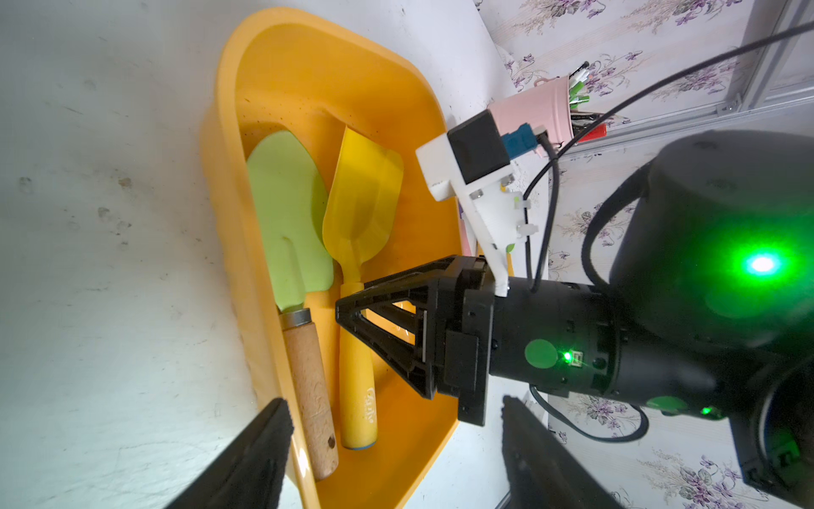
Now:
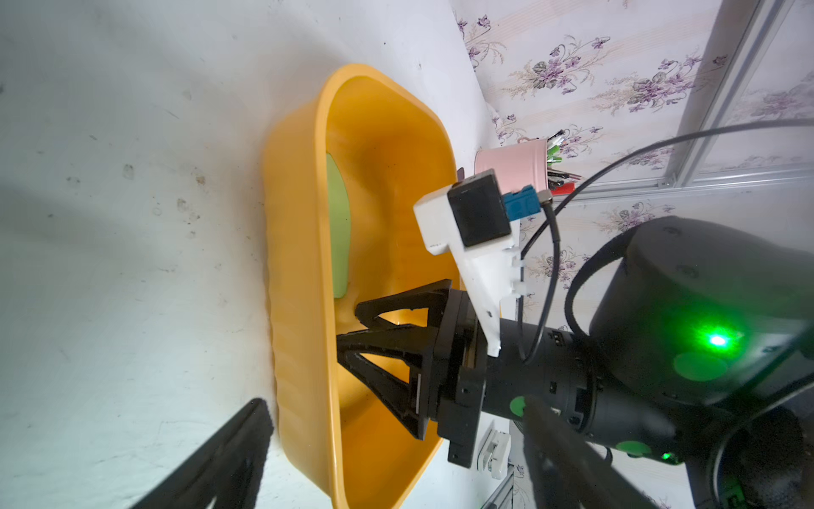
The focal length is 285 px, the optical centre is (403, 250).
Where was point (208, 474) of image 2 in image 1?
on the gripper
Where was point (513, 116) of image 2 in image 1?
[530, 56]
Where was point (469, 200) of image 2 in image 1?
moved
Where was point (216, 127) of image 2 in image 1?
[135, 117]
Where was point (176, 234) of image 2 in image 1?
[102, 248]
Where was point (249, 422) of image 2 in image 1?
on the gripper
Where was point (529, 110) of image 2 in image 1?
[549, 45]
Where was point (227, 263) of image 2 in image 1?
[175, 271]
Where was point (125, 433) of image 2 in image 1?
[77, 466]
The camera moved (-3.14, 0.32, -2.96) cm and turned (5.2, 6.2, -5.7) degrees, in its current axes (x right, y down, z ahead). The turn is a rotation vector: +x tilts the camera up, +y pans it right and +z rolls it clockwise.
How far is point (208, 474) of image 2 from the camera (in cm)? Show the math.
Same point in image 1: it moves with the camera, so can't triangulate
Estimated depth ≈ 6.6 cm
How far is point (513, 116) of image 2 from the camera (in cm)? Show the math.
Same point in image 1: (530, 56)
Lens distortion: small, but non-square pixels can throw off triangulation
Estimated depth ≈ 66.3 cm
